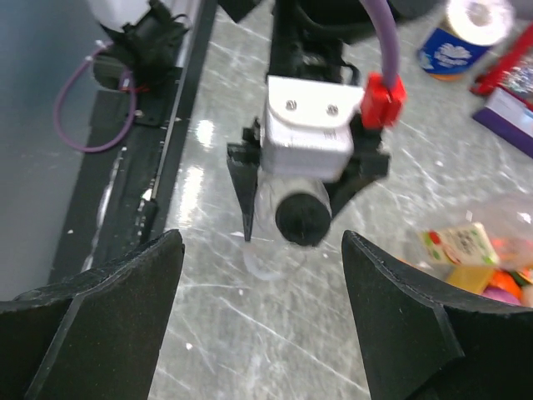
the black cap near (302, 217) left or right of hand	right
